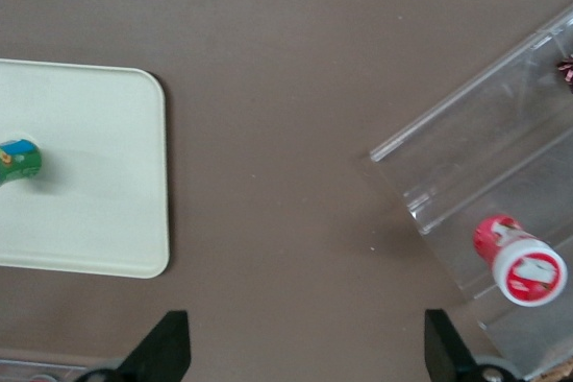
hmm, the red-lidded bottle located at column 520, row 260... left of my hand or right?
right
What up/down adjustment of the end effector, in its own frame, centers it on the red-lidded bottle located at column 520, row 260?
down by 0.036 m
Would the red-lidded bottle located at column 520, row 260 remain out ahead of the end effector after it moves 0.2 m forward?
nope
